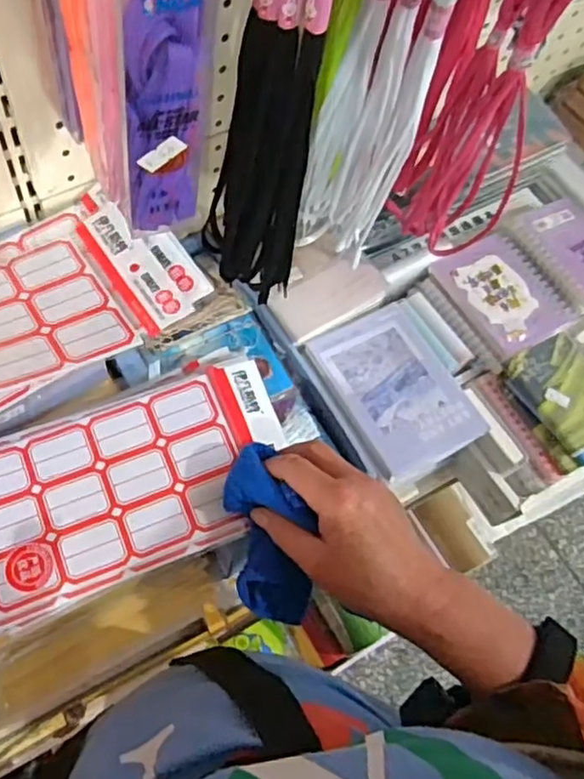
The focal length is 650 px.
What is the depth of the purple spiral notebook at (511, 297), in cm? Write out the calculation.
Edge pixels: (465, 249), (542, 341)
Physical size: about 11.4 cm
Apparent size = sqrt((542 - 465)^2 + (341 - 249)^2) = 120 px
Depth = focal length * physical size / apparent size = 650 * 11.4 / 120 = 61.8 cm
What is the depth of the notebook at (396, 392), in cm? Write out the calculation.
Edge pixels: (349, 322), (443, 461)
Physical size: about 14.7 cm
Apparent size = sqrt((443 - 349)^2 + (461 - 322)^2) = 168 px
Depth = focal length * physical size / apparent size = 650 * 14.7 / 168 = 56.9 cm
